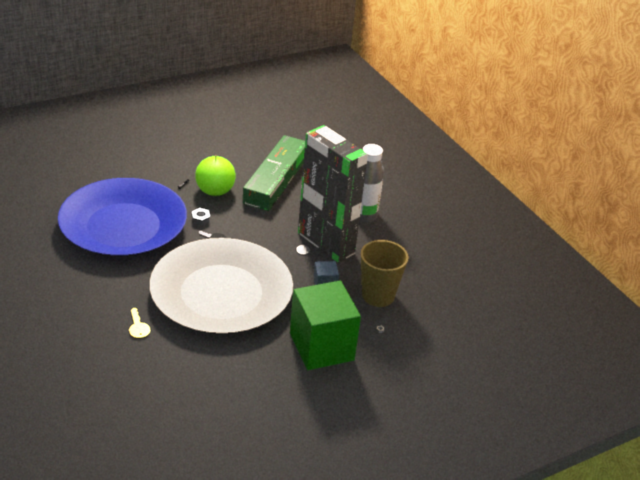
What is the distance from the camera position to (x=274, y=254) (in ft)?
4.924

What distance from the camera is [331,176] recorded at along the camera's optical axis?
145.6 cm

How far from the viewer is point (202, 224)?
1.572 metres

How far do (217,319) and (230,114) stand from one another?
0.559m

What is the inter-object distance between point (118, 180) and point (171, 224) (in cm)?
13.6

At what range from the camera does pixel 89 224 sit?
5.080 ft

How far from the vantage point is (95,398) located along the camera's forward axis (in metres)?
1.278

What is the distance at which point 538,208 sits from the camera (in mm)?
1696

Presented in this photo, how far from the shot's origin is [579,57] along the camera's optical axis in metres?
1.515

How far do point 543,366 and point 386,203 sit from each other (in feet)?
1.362

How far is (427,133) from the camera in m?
1.843

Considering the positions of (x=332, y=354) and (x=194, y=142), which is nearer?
(x=332, y=354)

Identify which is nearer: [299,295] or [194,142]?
[299,295]

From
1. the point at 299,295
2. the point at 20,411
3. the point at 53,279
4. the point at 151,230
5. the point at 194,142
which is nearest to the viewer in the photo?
the point at 20,411

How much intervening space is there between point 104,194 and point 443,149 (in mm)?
617

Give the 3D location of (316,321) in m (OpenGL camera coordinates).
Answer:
(-0.005, -0.107, -1.299)

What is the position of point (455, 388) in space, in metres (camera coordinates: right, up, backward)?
(0.184, -0.201, -1.342)
